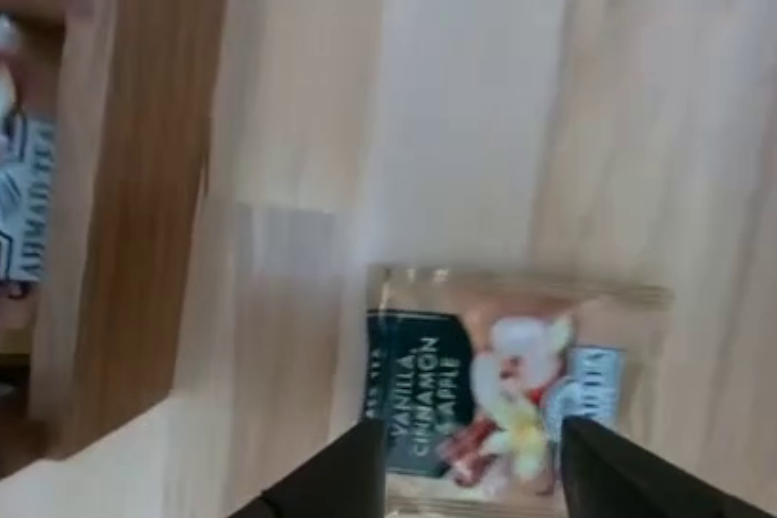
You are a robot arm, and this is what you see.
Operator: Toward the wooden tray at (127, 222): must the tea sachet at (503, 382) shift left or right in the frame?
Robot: Left
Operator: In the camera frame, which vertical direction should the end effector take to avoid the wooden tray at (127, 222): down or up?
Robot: Down
